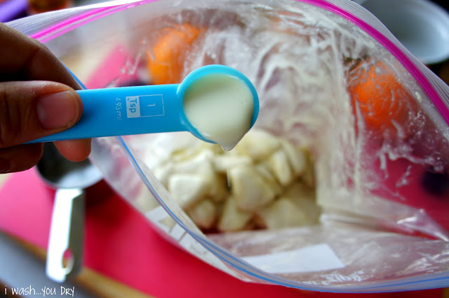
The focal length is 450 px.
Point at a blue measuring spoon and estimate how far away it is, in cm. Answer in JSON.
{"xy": [144, 109], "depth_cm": 20.4}
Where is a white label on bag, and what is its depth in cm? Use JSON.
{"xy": [297, 260], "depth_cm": 26.0}
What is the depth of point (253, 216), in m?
0.311
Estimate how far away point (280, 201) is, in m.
0.309
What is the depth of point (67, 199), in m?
0.289
